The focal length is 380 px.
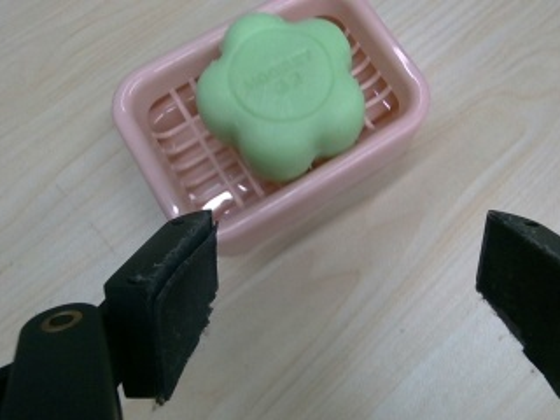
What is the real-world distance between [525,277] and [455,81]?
0.15 m

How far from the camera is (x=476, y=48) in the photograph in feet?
0.64

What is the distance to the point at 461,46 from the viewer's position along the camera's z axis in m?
0.19

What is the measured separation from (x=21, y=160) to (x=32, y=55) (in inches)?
2.20

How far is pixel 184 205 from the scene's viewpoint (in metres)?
0.15

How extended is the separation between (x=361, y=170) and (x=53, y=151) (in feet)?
0.48

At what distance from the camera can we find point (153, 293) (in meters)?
0.07

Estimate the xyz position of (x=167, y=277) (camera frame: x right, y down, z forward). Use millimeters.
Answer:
(-21, 12, 72)

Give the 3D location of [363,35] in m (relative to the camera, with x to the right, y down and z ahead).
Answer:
(0.038, -0.080, 0.170)

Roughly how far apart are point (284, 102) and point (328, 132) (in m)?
0.02

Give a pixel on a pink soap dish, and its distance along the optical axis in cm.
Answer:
[399,109], 16.6 cm

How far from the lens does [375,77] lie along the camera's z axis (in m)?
0.17

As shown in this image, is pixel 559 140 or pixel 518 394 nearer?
pixel 518 394

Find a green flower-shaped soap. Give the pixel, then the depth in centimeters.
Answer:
(282,91), 13.8 centimeters

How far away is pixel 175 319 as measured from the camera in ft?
0.24

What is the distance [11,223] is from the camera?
186mm

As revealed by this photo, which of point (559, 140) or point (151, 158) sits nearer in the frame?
point (151, 158)

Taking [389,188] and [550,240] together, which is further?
[389,188]

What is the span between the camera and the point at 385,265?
0.17 metres
